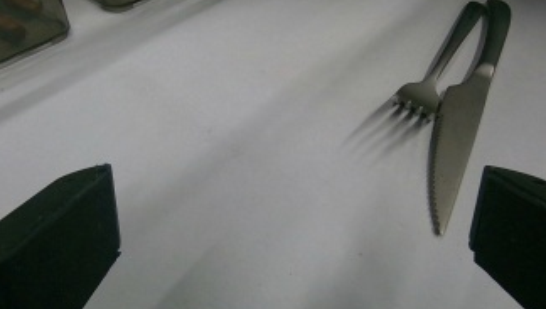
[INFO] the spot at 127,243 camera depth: 13 cm
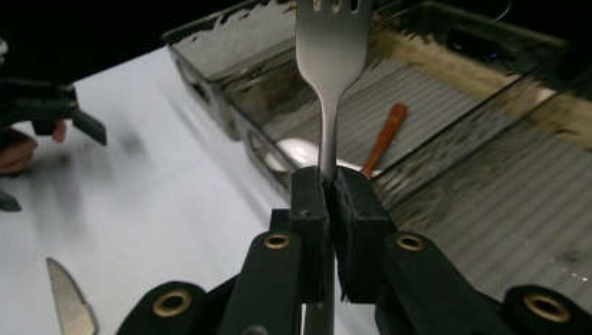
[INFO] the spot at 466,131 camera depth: 24 cm
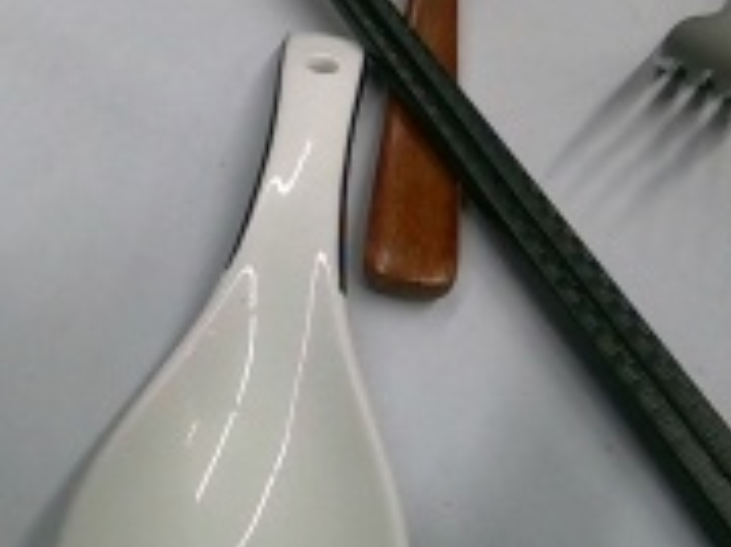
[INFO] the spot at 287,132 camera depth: 15 cm
